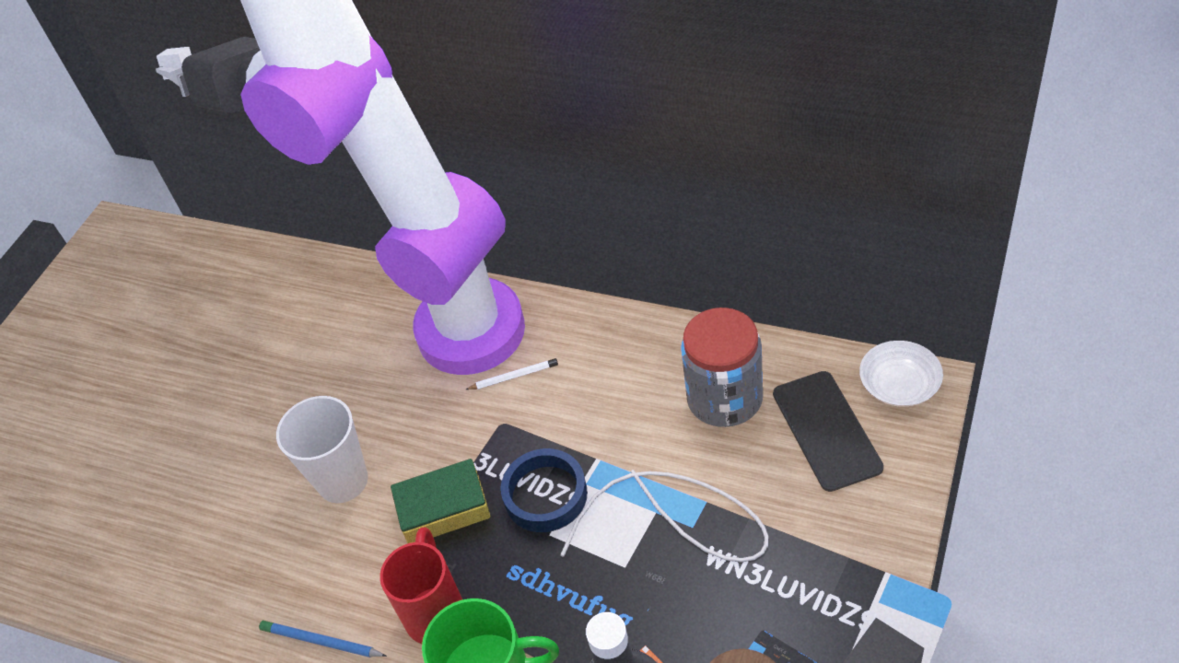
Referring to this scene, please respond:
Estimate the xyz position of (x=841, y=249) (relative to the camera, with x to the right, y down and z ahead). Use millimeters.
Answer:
(314, -103, 1497)

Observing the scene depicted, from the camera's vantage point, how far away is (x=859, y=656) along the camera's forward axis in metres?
1.124

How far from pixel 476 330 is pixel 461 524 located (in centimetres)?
24.8

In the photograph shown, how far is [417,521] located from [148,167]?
2214 mm

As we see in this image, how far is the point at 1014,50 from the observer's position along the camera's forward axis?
119.4 centimetres

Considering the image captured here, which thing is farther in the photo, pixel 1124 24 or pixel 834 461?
pixel 1124 24

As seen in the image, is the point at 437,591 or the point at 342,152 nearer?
the point at 437,591

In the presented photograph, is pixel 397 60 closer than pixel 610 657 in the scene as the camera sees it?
No

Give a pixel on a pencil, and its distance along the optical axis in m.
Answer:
[514, 374], 1.447 m

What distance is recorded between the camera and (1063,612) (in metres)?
2.091

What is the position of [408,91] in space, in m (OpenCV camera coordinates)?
(-0.233, -0.308, 1.545)

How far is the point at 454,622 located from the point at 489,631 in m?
0.048

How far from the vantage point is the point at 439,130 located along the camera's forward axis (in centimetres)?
158.2

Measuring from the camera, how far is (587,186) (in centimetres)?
156.9

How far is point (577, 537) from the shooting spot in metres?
1.304

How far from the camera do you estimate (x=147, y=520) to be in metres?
1.392

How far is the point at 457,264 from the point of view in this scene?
1329 millimetres

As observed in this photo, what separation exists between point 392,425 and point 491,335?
160mm
